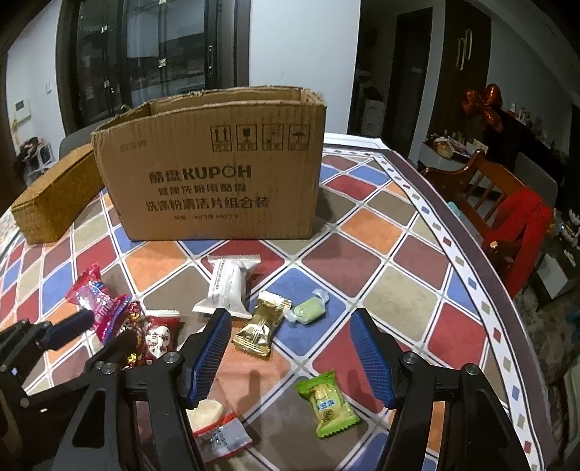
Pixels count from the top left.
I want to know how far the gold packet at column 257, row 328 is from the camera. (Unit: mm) Around 169 millimeters.
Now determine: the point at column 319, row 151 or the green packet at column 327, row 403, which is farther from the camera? The point at column 319, row 151.
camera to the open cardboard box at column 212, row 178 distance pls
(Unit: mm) Around 201 millimeters.
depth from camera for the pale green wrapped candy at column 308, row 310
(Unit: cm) Around 18.4 centimeters.
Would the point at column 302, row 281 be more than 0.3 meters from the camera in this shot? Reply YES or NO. NO.
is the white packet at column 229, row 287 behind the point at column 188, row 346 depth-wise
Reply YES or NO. YES.
